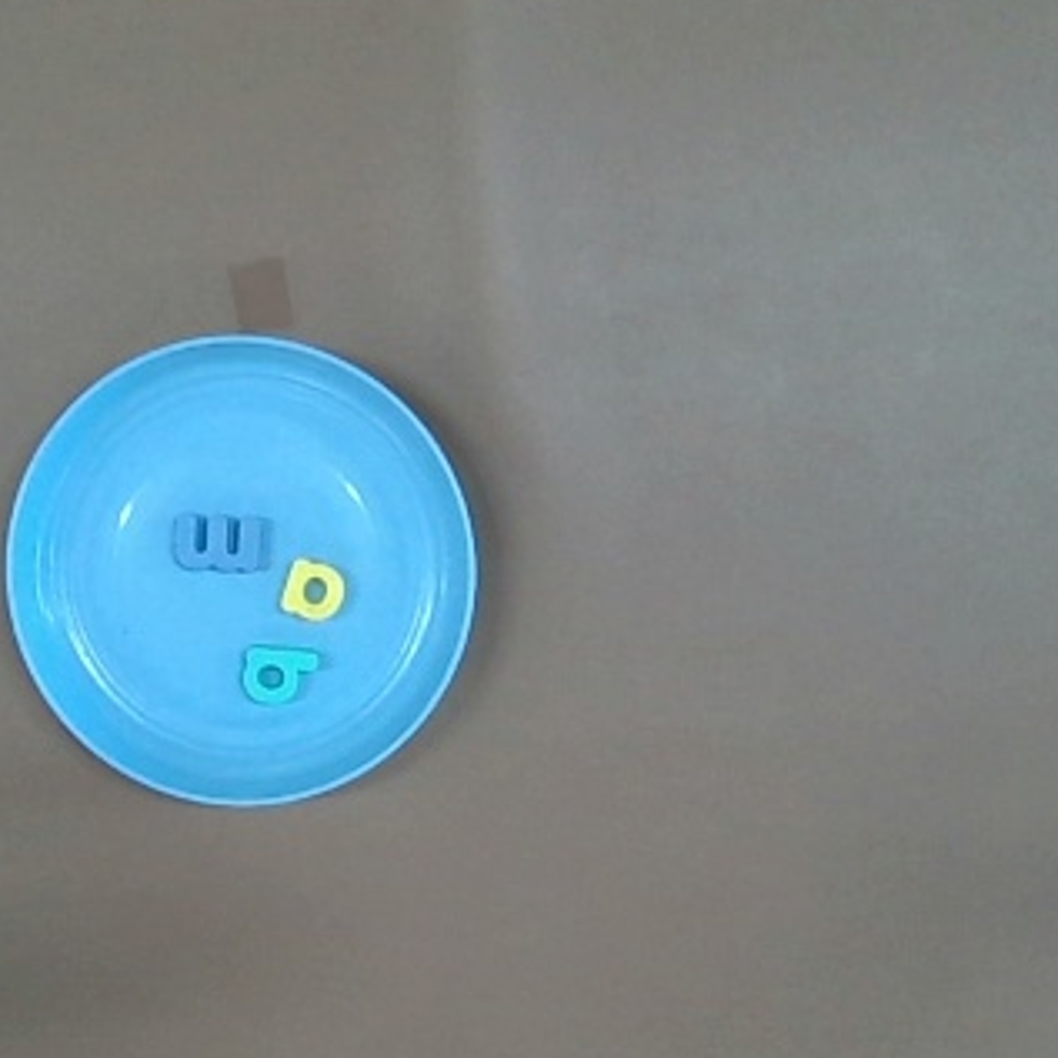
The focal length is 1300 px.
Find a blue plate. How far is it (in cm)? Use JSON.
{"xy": [238, 545], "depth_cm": 56.0}
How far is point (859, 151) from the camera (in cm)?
54.4
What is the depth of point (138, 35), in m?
0.540
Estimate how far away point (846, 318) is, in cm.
55.2
